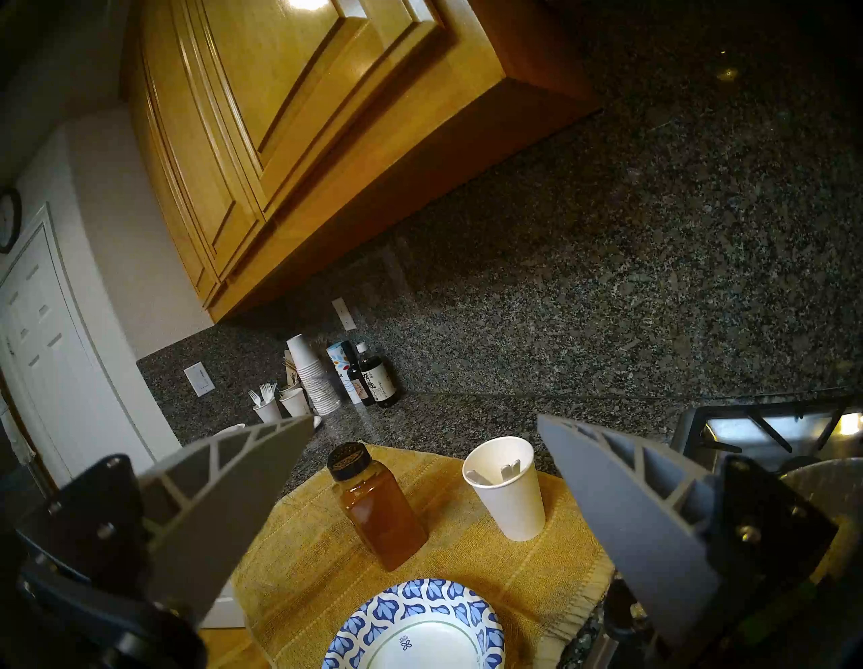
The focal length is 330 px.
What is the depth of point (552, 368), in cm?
63.1
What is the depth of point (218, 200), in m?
0.61
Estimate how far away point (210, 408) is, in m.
1.15
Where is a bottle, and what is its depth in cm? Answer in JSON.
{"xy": [366, 491], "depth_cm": 39.9}
